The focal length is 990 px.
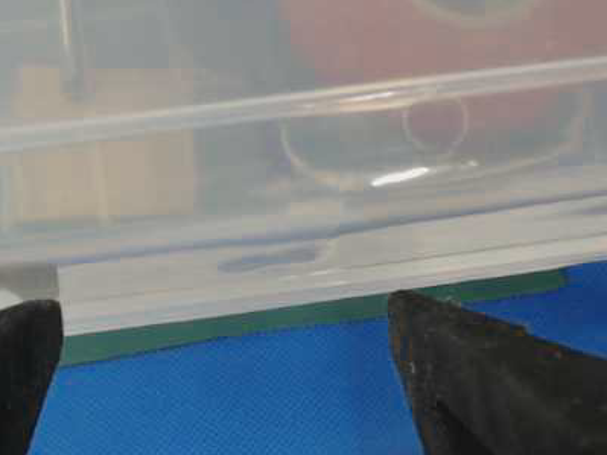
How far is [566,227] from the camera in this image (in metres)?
0.203

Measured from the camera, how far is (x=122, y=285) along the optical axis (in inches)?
7.43

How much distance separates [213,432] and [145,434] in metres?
0.018

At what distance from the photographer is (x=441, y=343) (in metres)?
0.128

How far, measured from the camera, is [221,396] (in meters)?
0.265

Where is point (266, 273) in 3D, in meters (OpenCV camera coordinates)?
(-0.007, 0.009, 0.196)

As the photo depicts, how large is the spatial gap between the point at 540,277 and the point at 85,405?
130 millimetres

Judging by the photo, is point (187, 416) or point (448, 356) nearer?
point (448, 356)

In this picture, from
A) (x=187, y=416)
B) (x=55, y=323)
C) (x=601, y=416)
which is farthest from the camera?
(x=187, y=416)

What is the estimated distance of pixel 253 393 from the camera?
0.266 m

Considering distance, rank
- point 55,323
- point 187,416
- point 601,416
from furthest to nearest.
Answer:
point 187,416, point 55,323, point 601,416

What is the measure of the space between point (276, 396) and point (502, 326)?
0.472ft

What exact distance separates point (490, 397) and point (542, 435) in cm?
1.5

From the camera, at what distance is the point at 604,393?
10.2cm

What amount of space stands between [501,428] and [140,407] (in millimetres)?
168

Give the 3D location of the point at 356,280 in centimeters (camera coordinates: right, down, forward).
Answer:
(1.1, 1.1, 19.9)

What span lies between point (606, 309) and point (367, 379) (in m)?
0.070

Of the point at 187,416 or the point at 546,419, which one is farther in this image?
the point at 187,416

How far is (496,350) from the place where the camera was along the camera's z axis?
11.8 centimetres

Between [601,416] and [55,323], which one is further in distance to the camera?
[55,323]

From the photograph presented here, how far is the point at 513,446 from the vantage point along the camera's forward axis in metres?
0.105

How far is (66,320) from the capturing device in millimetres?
187

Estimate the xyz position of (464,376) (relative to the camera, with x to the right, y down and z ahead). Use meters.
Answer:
(0.019, 0.018, 0.120)
